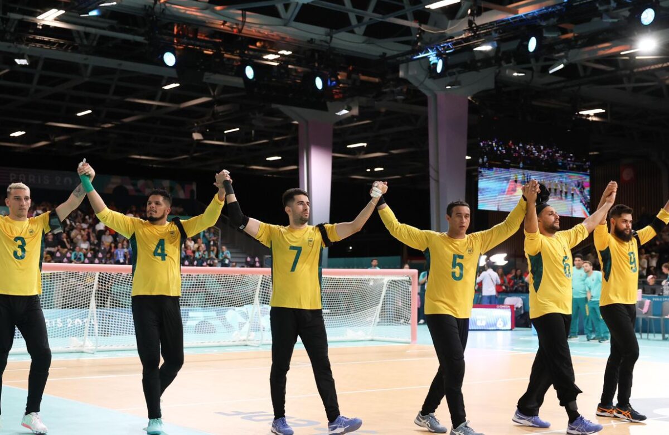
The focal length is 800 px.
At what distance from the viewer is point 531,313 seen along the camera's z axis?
6.89 meters

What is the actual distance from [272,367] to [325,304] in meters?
10.7

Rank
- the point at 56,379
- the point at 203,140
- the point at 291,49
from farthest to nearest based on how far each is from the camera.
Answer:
the point at 203,140
the point at 291,49
the point at 56,379

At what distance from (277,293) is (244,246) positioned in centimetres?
3070

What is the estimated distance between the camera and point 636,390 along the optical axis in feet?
31.9

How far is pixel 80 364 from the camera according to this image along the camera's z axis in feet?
39.5

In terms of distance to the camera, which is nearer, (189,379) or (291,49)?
(189,379)

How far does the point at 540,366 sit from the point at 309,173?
19090 mm

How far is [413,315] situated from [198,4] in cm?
848

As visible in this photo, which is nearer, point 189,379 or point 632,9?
point 189,379

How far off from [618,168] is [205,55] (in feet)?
85.9

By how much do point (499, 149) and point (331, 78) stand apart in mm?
5494

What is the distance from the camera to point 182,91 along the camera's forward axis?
86.3 feet

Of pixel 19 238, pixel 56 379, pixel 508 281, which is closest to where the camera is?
pixel 19 238

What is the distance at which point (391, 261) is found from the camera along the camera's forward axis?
37.8 meters

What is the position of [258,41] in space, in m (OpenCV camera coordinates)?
(-1.92, -4.44, 20.11)

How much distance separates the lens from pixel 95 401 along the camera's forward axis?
8.38 meters

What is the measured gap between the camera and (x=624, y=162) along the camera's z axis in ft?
127

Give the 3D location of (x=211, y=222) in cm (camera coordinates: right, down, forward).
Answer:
(-101, 4, 654)

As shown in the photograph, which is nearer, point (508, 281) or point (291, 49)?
point (291, 49)

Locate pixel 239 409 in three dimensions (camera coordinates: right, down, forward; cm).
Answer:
(-95, 192, 796)

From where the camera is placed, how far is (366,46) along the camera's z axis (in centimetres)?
2122

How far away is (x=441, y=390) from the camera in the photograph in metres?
6.75
